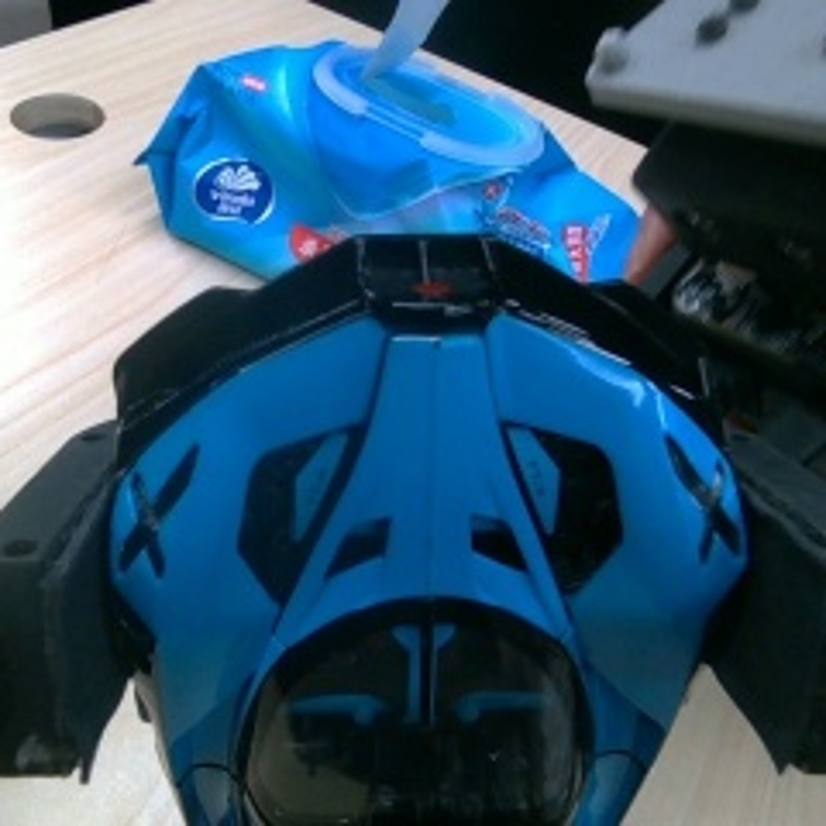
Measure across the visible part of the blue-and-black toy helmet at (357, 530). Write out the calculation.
Physical size ≈ 6.2 cm
Opposite edges: (107, 534), (741, 526)
Apparent size = √((741 − 107)² + (534 − 526)²) = 634 px
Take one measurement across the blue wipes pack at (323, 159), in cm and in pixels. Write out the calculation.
Physical size ≈ 19.9 cm
Opposite edges: (142, 158), (573, 162)
Apparent size = √((573 − 142)² + (162 − 158)²) = 431 px
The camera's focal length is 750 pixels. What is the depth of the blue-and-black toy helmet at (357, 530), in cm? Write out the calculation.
Depth = focal length × physical size ÷ apparent size = 750 × 6.2 ÷ 634 = 7.3 cm
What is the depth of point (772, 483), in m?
0.078
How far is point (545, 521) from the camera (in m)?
0.070
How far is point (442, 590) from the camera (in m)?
0.069
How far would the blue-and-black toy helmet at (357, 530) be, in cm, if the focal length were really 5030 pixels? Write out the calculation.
Depth = focal length × physical size ÷ apparent size = 5030 × 6.2 ÷ 634 = 49.2 cm
